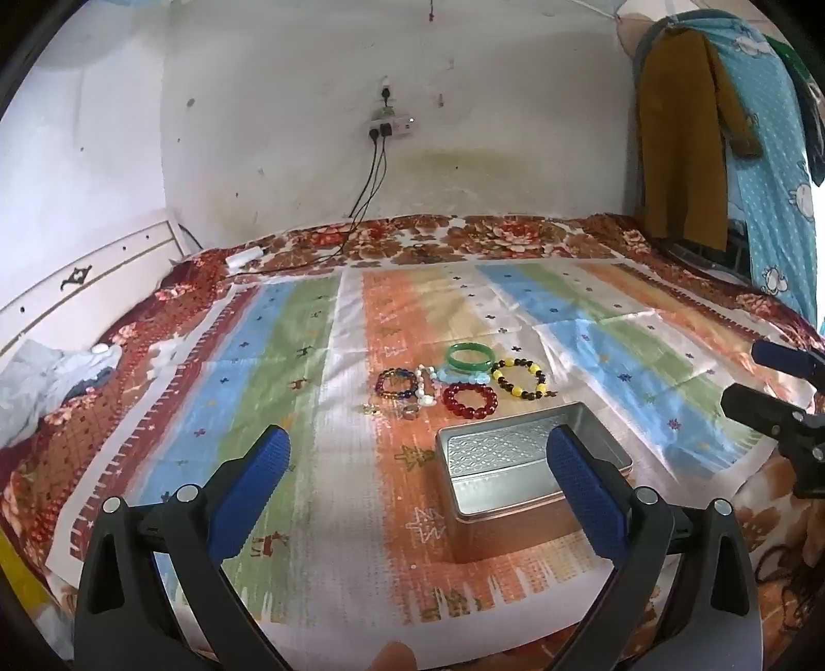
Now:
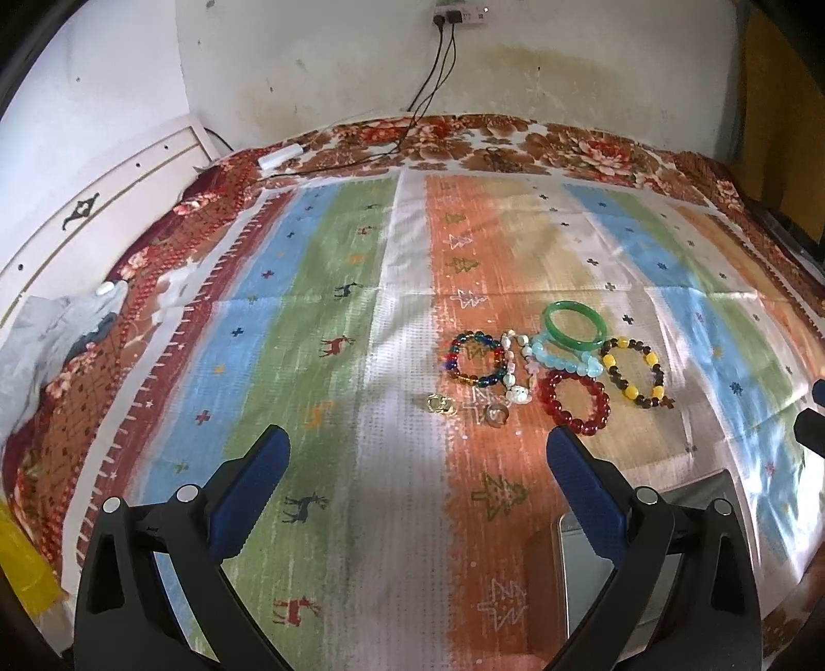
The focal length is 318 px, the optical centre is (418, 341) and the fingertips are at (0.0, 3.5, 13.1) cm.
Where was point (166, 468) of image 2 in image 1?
[169, 464]
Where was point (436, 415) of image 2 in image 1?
[368, 415]
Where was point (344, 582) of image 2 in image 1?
[306, 517]
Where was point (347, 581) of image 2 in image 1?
[308, 516]
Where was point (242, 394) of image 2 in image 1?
[230, 417]
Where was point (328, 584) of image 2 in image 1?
[294, 519]
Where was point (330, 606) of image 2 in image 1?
[295, 535]
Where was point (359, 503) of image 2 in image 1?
[316, 468]
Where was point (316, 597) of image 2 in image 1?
[285, 530]
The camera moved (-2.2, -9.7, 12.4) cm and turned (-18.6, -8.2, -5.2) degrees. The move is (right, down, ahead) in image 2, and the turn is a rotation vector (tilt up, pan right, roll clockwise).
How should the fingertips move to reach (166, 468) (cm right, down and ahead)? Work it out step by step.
In image 1: (169, 464)
Lens distortion: large, but it has little effect on this depth
With the camera's turn undone = (169, 464) rotated by (18.6, 8.2, 5.2) degrees = (242, 332)
Shift in y = 332 - 468 = -136 px
Pixels from centre = 332 - 341 = -9 px
Depth = (focal length × move down - pixels from centre × move ahead) / shift = (318 × (-9.7) - (-9) × 12.4) / (-136) = (-3084.6 - (-111.6)) / (-136) = -2973 / (-136) = 21.9 cm
Right of the camera ≈ -24.6 cm
Down from the camera ≈ 12.5 cm
Offset = (right, down, depth) - fingertips = (-24.6, 12.5, 21.9) - (0.0, 3.5, 13.1) = (-24.6, 9.0, 8.8) cm
Is that point where the fingertips would close? no
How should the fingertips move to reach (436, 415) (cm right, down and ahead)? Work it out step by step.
In image 1: (368, 415)
Lens distortion: small
With the camera's turn undone = (368, 415) rotated by (18.6, 8.2, 5.2) degrees = (413, 307)
Shift in y = 307 - 415 = -108 px
Pixels from centre = 307 - 341 = -34 px
Depth = (focal length × move down - pixels from centre × move ahead) / shift = (318 × (-9.7) - (-34) × 12.4) / (-108) = (-3084.6 - (-421.6)) / (-108) = -2663 / (-108) = 24.7 cm
Right of the camera ≈ 1.4 cm
Down from the camera ≈ 5.9 cm
Offset = (right, down, depth) - fingertips = (1.4, 5.9, 24.7) - (0.0, 3.5, 13.1) = (1.4, 2.4, 11.6) cm
Is that point where the fingertips would close? no
